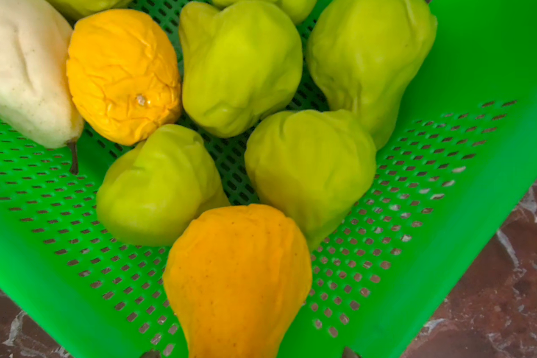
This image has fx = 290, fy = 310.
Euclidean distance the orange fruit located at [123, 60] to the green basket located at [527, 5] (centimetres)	19.6
